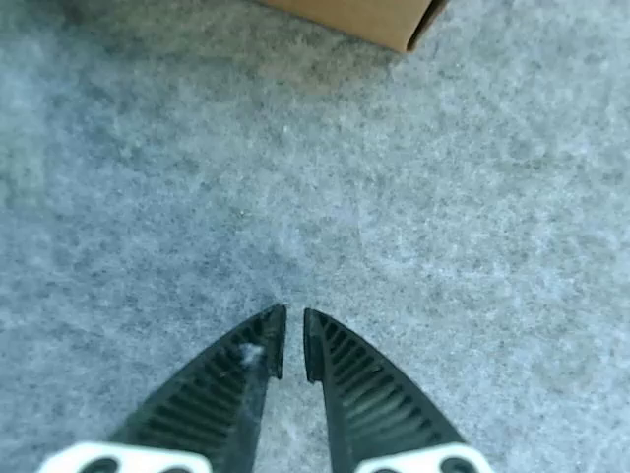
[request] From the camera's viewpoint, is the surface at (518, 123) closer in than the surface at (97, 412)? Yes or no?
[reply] No
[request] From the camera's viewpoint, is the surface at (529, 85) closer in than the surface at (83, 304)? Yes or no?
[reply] No
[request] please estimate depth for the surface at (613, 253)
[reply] 14.6 cm
